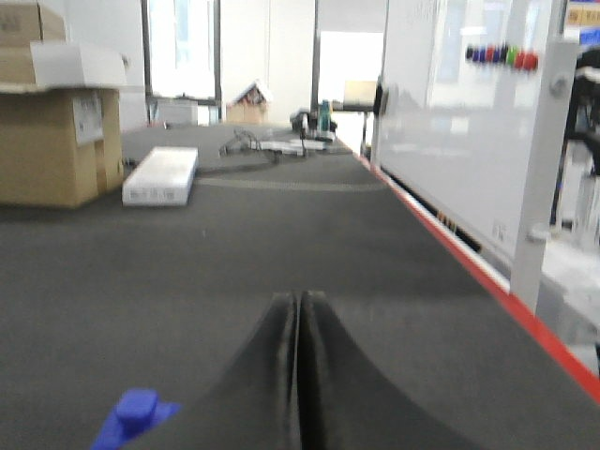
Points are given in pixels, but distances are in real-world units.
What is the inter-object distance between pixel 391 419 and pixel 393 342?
47.9 cm

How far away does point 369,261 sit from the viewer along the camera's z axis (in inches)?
30.63

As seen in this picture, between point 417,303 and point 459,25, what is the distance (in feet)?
2.08

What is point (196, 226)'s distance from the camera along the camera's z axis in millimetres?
923

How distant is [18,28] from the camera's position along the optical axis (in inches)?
41.37

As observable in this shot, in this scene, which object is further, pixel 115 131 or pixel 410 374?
pixel 115 131

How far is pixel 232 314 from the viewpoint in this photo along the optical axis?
575 mm

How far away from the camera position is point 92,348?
1.607 ft

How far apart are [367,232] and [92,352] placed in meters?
0.59

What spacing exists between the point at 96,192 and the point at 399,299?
0.78m

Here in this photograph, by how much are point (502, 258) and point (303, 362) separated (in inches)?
27.95

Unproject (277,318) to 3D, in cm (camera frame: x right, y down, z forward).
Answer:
(-0.6, 2.6, 10.9)

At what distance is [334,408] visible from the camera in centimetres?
7.5

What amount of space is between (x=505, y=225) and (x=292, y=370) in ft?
2.34

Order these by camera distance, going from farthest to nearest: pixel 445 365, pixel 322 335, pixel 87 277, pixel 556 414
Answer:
1. pixel 87 277
2. pixel 445 365
3. pixel 556 414
4. pixel 322 335

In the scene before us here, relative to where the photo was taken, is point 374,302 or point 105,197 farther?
point 105,197

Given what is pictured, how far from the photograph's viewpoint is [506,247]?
0.72 m

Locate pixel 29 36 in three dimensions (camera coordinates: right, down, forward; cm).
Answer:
(-61.2, -39.1, 104.7)

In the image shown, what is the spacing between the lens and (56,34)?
3.806 feet

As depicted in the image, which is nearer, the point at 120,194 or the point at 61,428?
the point at 61,428

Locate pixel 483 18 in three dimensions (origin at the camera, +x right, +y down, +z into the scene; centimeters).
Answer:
(32.7, -34.7, 84.6)

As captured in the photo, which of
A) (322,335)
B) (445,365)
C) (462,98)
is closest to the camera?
(322,335)

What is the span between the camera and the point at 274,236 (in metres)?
0.88
